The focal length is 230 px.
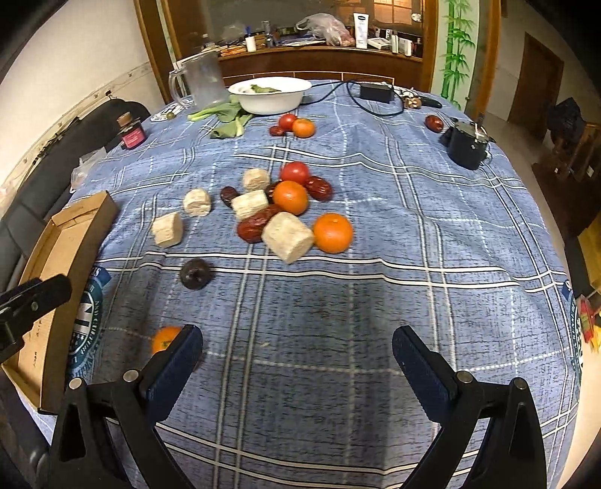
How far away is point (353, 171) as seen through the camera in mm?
244

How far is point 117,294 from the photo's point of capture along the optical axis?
18.7 cm

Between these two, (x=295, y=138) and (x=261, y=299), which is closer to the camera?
(x=261, y=299)

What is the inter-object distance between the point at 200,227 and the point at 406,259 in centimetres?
20.3

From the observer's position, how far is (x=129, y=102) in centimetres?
85.0

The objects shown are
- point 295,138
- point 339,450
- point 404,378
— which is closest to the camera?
point 339,450

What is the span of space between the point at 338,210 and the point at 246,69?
99.6cm

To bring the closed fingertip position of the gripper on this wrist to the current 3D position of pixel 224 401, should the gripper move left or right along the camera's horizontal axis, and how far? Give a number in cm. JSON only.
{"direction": "left", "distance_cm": 5.1}

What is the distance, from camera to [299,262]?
0.190m

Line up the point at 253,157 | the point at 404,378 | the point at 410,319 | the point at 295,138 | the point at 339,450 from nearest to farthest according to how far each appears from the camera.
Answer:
1. the point at 339,450
2. the point at 404,378
3. the point at 410,319
4. the point at 253,157
5. the point at 295,138

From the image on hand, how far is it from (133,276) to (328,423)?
0.224m

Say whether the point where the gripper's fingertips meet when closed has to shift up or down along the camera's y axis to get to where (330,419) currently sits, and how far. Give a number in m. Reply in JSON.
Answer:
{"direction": "down", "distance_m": 0.066}

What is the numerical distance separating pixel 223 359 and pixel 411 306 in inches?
5.74

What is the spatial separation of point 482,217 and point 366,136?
179mm

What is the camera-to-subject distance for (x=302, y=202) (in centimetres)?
20.4

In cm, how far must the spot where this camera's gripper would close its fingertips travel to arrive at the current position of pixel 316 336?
3.3

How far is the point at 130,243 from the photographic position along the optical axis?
0.224 meters

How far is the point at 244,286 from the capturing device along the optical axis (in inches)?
7.22

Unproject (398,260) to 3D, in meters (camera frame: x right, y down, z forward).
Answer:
(0.085, 0.001, 0.182)

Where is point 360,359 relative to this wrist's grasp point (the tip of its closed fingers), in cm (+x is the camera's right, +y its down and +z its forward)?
(4.2, 3.2, 1.3)

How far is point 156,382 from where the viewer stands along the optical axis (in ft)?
0.197

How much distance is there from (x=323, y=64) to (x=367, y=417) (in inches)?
39.99

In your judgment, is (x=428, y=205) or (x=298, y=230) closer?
(x=298, y=230)

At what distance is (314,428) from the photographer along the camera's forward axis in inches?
4.68

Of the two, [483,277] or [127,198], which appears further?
[127,198]

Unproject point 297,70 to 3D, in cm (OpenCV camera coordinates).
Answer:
(0.2, -76.6, 70.2)

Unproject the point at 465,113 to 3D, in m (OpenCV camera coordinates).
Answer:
(0.768, -0.662, 0.676)
